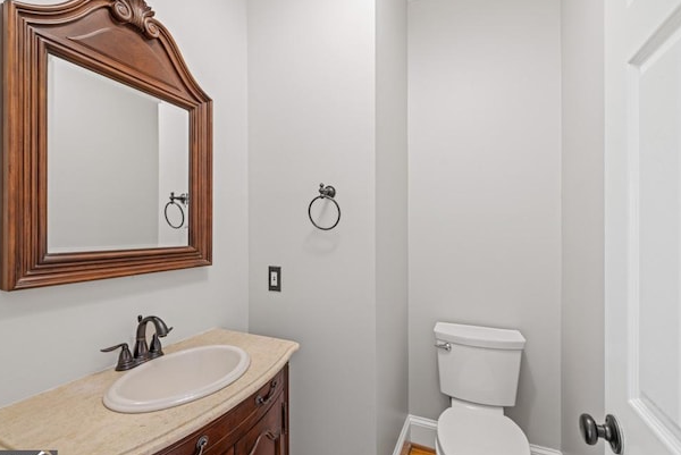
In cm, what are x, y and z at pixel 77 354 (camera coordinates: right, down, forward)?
(-82, 40, 100)

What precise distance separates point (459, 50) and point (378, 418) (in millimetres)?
2020

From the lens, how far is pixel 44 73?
0.92 meters

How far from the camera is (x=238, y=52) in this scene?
163 centimetres

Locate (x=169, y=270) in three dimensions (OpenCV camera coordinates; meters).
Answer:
(-0.67, 0.17, 1.26)

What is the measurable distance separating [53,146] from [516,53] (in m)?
2.10

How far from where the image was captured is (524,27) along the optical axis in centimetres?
171

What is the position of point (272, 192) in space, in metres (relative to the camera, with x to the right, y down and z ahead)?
(-0.34, -0.18, 1.60)

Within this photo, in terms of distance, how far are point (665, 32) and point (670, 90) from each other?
10 cm

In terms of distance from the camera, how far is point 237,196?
1610 mm

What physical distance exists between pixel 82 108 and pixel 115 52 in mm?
227

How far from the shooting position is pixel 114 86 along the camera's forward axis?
3.64 ft

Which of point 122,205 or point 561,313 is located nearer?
point 122,205

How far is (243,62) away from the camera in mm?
1651

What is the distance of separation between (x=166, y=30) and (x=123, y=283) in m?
0.96

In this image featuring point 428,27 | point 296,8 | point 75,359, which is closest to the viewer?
point 75,359

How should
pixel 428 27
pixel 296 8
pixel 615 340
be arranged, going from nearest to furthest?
pixel 615 340, pixel 296 8, pixel 428 27

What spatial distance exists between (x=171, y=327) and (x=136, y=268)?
29cm

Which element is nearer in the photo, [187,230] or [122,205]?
[122,205]

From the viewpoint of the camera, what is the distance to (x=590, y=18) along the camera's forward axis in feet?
3.98

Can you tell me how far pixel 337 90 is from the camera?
1447mm

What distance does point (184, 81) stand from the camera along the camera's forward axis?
132 cm

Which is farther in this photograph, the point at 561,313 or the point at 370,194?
the point at 561,313
